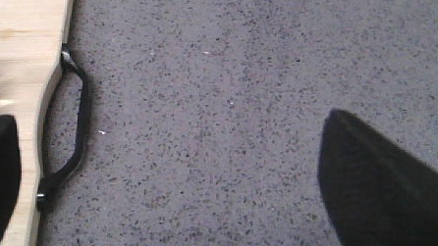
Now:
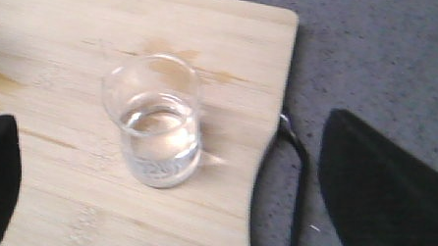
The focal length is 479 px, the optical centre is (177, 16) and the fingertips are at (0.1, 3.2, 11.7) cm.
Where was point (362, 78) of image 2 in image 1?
[133, 7]
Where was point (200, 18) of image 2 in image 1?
out of view
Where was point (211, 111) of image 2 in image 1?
out of view
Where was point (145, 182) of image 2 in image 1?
out of view
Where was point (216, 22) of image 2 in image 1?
out of view
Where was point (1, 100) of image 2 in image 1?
out of view
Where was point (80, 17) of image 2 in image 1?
out of view
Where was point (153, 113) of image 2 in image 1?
out of view
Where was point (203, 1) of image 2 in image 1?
out of view
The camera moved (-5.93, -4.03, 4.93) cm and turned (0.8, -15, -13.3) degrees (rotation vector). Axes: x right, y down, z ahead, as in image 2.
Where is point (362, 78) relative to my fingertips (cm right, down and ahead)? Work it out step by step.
In image 1: (133, 7)
Lens distortion: small
Without the rotation = (133, 7) rotated by (-0.8, 15, 13.3) degrees = (261, 18)
Shift in x = 261 − 362 = -101 px
Pixels from centre = 261 − 177 = 84 px
Depth = (focal length × move right − pixels from centre × move ahead) / shift = (479 × (-5.93) − 84 × 4.93) / (-101) = (-2840.47 − 414.12) / (-101) = -3254.59 / (-101) = 32.2 cm
Right of the camera = (x − centre x) × depth / focal length = (362 − 177) × 32.2 / 479 = 12.4 cm
Down from the camera = (y − centre y) × depth / focal length = (78 − 16) × 32.2 / 479 = 4.2 cm
Offset = (right, down, depth) − fingertips = (12.4, 4.2, 32.2) − (0.1, 3.2, 11.7) = (12.3, 1.0, 20.5) cm
Would closing now pinch that exact spot? no
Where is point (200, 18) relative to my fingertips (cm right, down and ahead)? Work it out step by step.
In image 1: out of view, so can't triangulate
Depth by eye ≈ 35.0 cm
Right of the camera = (x − centre x) × depth / focal length = (200 − 177) × 35.0 / 479 = 1.7 cm
Down from the camera = (y − centre y) × depth / focal length = (18 − 16) × 35.0 / 479 = 0.1 cm
Offset = (right, down, depth) − fingertips = (1.7, 0.1, 35.0) − (0.1, 3.2, 11.7) = (1.6, -3.1, 23.3) cm
Would closing now pinch that exact spot? no
